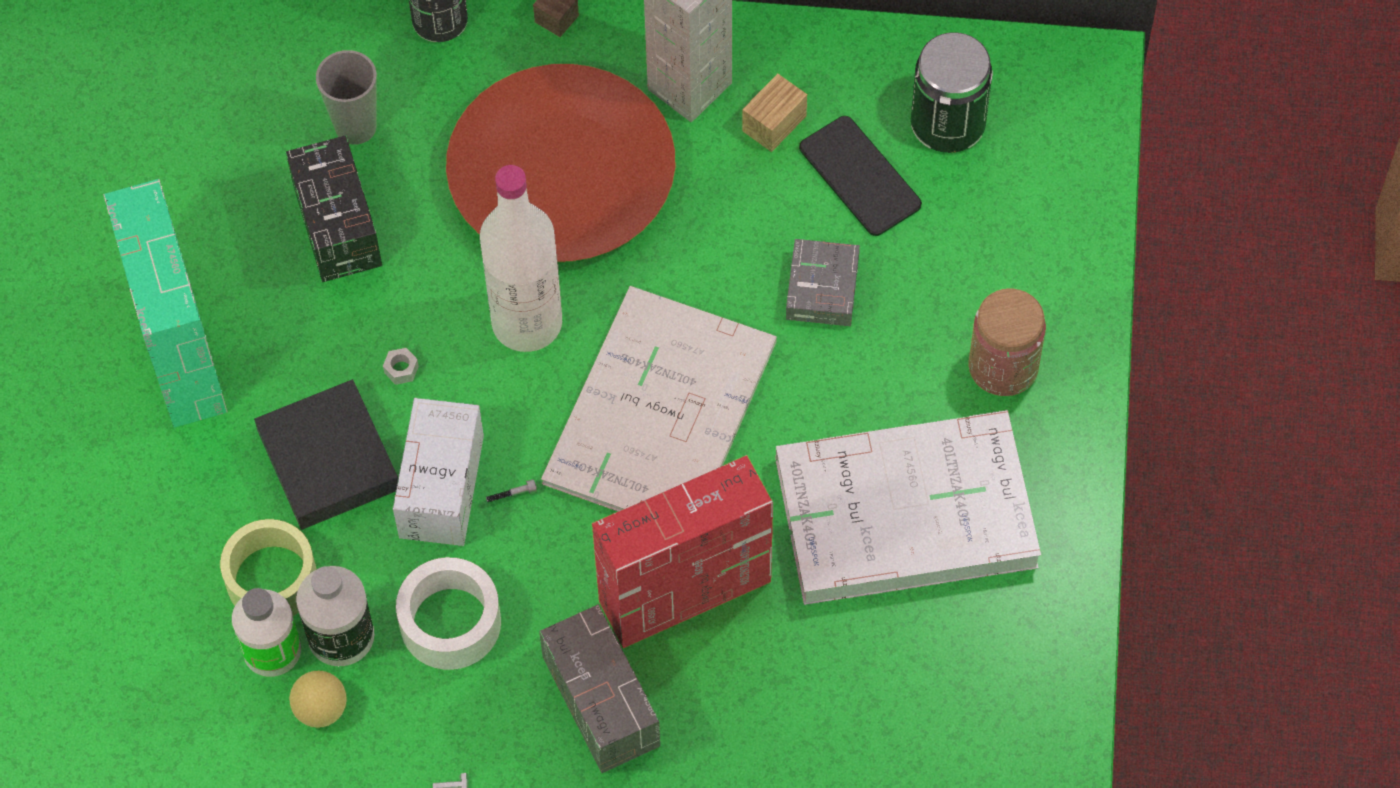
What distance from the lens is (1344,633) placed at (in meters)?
4.38

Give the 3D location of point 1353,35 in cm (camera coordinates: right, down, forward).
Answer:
(92.7, -50.8, 479.1)

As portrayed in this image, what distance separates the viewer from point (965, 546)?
11.368ft

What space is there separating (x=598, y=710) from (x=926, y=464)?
1.454 feet

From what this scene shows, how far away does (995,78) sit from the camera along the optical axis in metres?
3.76

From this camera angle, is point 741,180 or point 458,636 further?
point 741,180

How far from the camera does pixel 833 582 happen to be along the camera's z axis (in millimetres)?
3448

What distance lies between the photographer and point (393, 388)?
3.59 metres

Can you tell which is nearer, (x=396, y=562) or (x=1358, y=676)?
(x=396, y=562)

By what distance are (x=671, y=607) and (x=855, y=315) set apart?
1.356 ft

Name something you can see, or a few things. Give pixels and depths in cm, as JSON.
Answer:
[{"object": "box", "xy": [334, 208], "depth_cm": 360.5}, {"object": "phone", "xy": [860, 175], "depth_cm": 369.4}]

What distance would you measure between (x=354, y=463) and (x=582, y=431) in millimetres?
241

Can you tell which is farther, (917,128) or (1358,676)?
(1358,676)

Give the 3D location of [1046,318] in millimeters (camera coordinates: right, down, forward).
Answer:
(371, -81, 3622)

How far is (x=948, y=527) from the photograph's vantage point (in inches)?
136.80

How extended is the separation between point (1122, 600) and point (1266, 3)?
0.96 m

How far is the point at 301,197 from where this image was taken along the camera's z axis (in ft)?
11.85

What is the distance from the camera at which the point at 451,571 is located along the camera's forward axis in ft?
11.30
